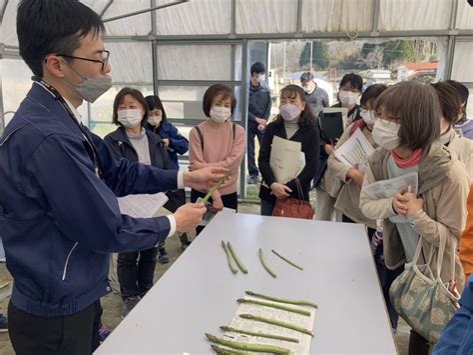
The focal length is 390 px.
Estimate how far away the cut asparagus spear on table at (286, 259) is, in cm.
169.3
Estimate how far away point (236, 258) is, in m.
1.68
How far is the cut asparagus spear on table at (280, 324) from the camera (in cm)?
124.6
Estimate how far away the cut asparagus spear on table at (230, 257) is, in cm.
168.3
